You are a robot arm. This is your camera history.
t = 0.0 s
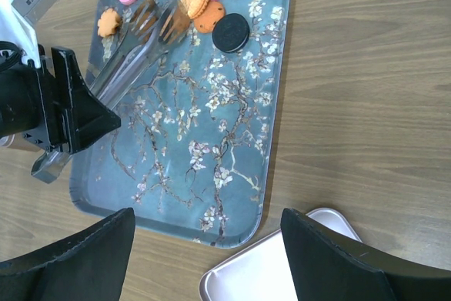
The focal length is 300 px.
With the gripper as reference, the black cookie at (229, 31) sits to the right.
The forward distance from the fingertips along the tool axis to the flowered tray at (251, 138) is 17 cm.
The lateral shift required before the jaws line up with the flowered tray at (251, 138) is 5 cm to the right.
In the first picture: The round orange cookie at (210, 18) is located 31 cm from the end effector's fingertips.
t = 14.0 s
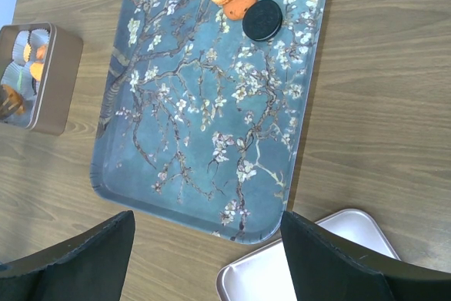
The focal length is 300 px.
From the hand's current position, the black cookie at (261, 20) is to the right.
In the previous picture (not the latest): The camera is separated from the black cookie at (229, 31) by 36 cm.
